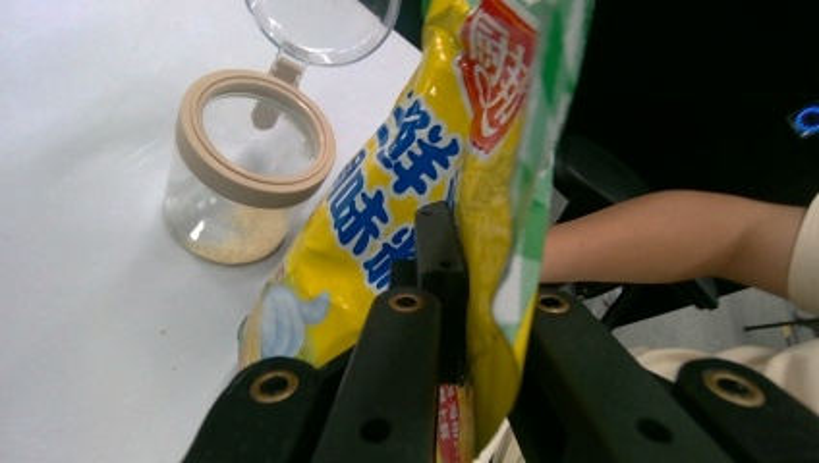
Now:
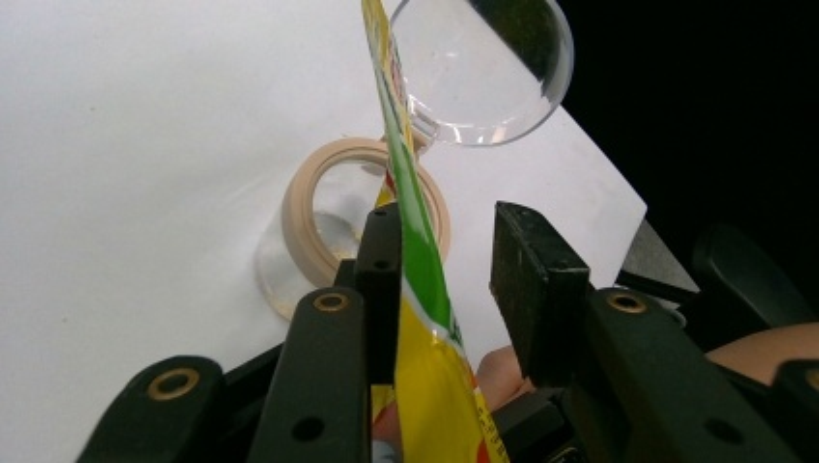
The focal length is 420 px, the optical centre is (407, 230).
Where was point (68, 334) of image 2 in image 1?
out of view
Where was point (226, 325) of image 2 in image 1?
[145, 270]
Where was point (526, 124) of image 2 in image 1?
[376, 37]
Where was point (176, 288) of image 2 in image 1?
[86, 244]
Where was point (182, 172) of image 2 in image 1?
[70, 141]
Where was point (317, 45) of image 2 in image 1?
[188, 21]
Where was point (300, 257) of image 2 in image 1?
[201, 168]
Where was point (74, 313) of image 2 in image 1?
out of view
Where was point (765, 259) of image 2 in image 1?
[613, 162]
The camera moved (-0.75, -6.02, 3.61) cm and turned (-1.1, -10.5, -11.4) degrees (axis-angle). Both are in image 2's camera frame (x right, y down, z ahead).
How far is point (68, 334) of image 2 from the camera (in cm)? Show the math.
In image 1: out of view, so can't triangulate
Estimated depth ≈ 19.8 cm
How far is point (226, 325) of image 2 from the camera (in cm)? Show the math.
In image 1: (145, 270)
Lens distortion: small
Without the rotation = (145, 270) rotated by (1.1, 10.5, 11.4) degrees = (240, 218)
Disparity in y = 218 − 325 = -107 px
Pixels from centre = 218 − 230 = -12 px
Depth = (focal length × move down − pixels from centre × move ahead) ÷ disparity = (420 × (-6.02) − (-12) × 3.61) ÷ (-107) = (-2528.4 − (-43.32)) ÷ (-107) = -2485.08 ÷ (-107) = 23.2 cm
